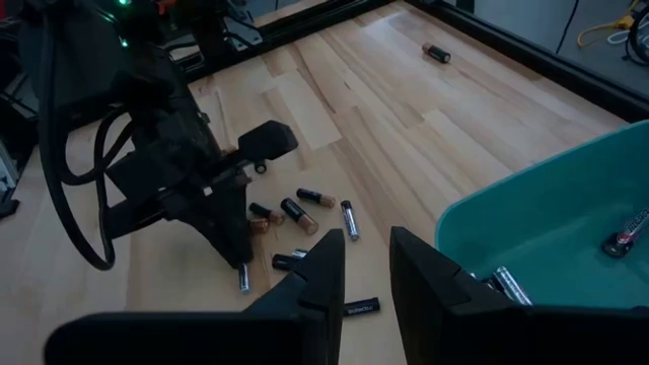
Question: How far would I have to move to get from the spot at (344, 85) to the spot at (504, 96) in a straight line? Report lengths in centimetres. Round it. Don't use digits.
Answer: Twenty-one centimetres

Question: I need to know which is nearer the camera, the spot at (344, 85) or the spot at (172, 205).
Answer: The spot at (172, 205)

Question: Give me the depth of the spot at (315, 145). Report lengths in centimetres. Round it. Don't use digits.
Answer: Forty-one centimetres

